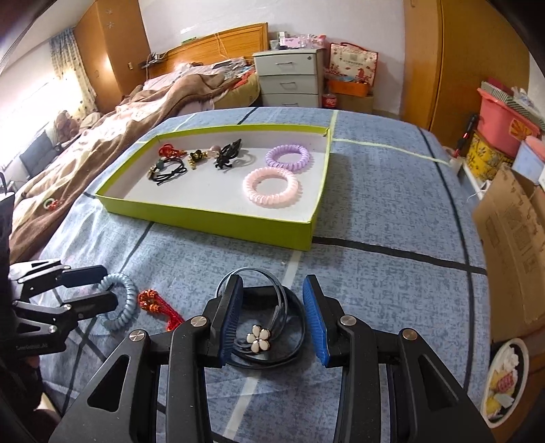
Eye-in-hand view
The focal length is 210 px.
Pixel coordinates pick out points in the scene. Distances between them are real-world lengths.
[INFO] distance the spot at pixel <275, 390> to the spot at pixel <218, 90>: 123.5 cm
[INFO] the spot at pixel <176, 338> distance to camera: 6.5 cm
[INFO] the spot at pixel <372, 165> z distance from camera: 21.5 cm
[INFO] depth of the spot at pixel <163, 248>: 17.5 cm
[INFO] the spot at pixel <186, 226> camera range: 17.9 cm
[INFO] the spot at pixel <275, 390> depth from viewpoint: 9.8 cm
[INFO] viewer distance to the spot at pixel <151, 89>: 134.5 cm
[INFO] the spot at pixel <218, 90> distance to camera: 94.0 cm
